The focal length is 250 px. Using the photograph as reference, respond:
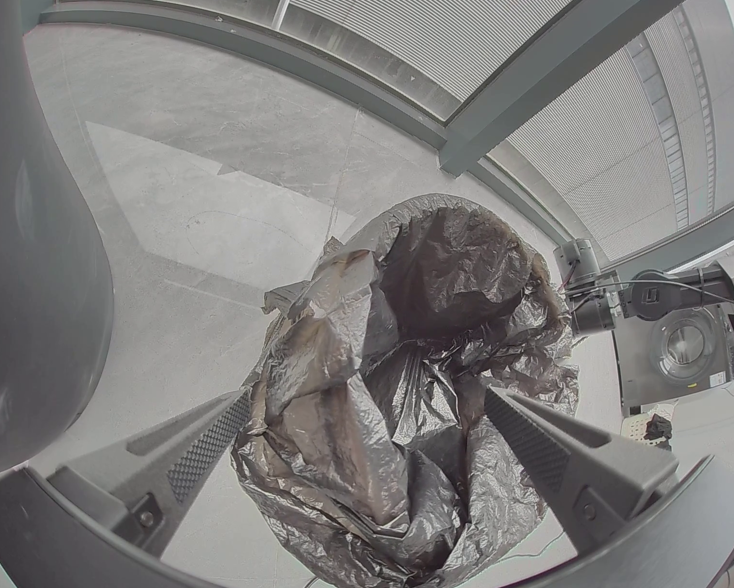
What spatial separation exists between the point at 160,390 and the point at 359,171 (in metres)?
0.484

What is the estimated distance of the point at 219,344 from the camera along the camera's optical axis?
26.9 centimetres

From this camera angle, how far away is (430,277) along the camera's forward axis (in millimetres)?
210

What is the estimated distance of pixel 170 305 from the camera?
0.818 ft

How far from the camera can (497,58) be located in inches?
16.40

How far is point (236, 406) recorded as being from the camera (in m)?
0.082

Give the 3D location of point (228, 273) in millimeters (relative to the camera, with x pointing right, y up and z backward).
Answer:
(-179, 23, -295)

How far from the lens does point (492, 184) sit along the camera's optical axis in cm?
73.6

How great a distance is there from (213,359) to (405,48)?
0.756 metres

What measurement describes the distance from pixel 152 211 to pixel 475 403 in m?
0.443

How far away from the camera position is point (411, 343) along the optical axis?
29.9cm

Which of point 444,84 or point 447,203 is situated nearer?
point 447,203

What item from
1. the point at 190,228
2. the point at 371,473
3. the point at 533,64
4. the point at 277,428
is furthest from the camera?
the point at 533,64

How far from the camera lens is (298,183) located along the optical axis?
38.7 cm

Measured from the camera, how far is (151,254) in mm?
248

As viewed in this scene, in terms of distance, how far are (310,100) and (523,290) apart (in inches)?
22.80

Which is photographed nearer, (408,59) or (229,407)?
(229,407)

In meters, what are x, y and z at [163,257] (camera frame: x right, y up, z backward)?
(-0.255, 0.039, -0.256)

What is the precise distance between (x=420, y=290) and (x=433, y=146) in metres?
0.616

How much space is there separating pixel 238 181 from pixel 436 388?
1.275 ft

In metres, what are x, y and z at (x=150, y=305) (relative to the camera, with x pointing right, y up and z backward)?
(-0.254, -0.019, -0.236)

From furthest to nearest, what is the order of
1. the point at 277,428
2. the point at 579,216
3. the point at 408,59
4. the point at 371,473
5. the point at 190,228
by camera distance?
1. the point at 579,216
2. the point at 408,59
3. the point at 190,228
4. the point at 277,428
5. the point at 371,473

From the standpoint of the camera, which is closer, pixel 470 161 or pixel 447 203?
pixel 447 203
